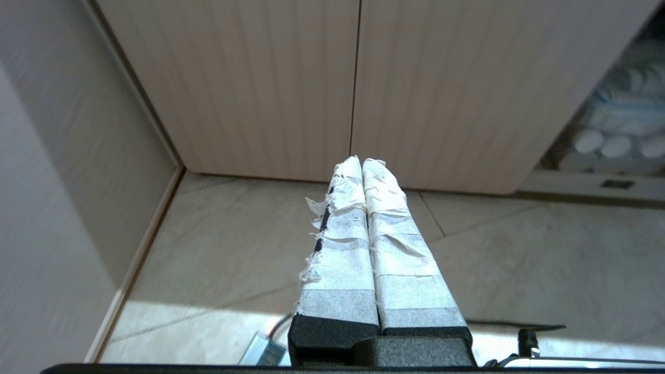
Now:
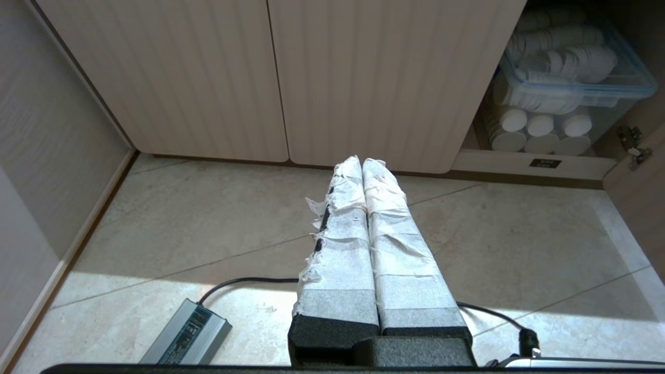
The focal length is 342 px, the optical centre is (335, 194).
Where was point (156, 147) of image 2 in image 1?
[206, 165]
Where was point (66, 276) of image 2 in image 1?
[123, 306]
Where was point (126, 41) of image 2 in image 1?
[197, 62]
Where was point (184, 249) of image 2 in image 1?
[243, 275]
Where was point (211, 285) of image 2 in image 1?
[276, 317]
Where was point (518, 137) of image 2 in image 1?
[588, 157]
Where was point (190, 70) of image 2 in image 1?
[260, 91]
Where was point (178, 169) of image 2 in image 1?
[228, 188]
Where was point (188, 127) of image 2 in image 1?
[245, 147]
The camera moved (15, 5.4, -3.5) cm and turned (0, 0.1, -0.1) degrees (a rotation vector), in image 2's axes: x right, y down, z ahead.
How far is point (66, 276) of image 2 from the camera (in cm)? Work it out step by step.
Same point in image 1: (123, 306)
Lens distortion: small
With the camera's turn undone = (123, 306) rotated by (0, -0.1, 0.1) degrees = (122, 306)
Shift in x = 122 − 66 = 56 px
Pixels from centre = 122 − 335 = -213 px
Depth = (focal length × move right − pixels from centre × move ahead) / shift = (342 × 15 − (-213) × (-3.5)) / 56 = (5130 − 745.5) / 56 = 4384.5 / 56 = 78.3 cm
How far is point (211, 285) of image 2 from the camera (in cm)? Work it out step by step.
Same point in image 1: (276, 317)
Lens distortion: small
With the camera's turn undone = (276, 317) rotated by (0, -0.1, 0.1) degrees = (275, 317)
Shift in x = 275 − 211 = 64 px
Pixels from centre = 275 − 335 = -60 px
Depth = (focal length × move right − pixels from centre × move ahead) / shift = (342 × 15 − (-60) × (-3.5)) / 64 = (5130 − 210) / 64 = 4920 / 64 = 76.9 cm
